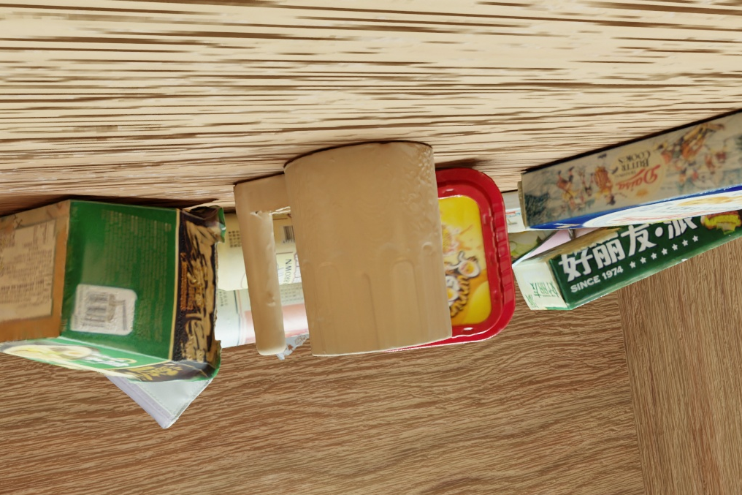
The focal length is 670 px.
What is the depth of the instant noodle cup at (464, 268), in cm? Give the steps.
Endpoints: (476, 169), (444, 345)
Physical size ≈ 12.8 cm
Size in the image = √((476 - 444)² + (345 - 169)²) = 179 px
Depth = focal length · physical size / size in the image = 670 · 12.8 / 179 = 47.9 cm
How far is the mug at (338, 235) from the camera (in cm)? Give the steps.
Endpoints: (242, 247), (442, 247)
Physical size ≈ 11.2 cm
Size in the image = 442 - 242 = 200 px
Depth = focal length · physical size / size in the image = 670 · 11.2 / 200 = 37.5 cm
